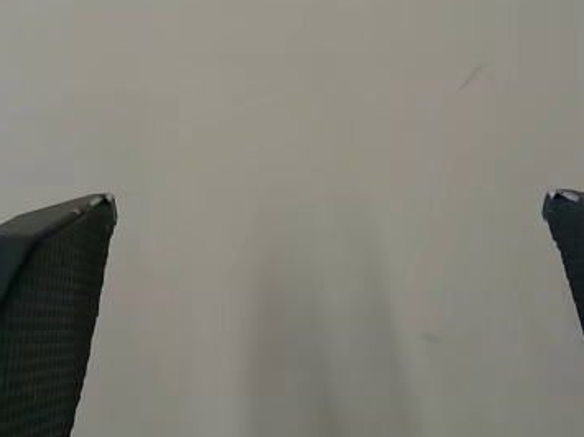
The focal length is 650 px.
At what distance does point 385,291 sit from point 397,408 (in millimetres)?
27

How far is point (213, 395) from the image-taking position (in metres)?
0.154

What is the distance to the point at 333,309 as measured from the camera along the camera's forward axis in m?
0.160

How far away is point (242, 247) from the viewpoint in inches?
6.59

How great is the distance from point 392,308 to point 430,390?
0.020 meters

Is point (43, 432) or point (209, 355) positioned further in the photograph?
point (209, 355)

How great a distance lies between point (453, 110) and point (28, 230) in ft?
0.417

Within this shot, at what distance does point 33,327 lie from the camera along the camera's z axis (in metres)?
0.072

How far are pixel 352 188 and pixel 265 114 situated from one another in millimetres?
33

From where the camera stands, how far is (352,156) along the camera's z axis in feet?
0.569

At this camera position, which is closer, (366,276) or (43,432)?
(43,432)

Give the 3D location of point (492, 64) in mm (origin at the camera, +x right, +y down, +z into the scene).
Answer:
(56, -43, 179)

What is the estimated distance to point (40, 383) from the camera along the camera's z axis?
0.244ft

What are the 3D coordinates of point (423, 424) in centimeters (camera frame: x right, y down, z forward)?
(2.9, 4.5, 14.7)

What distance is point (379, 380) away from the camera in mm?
153

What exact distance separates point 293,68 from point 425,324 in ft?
0.265

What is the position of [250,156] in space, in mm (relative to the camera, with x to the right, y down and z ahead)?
(-11, -17, 176)

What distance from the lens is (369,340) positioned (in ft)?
0.514

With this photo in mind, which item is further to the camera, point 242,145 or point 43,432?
point 242,145

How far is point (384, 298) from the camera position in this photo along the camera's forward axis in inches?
6.28
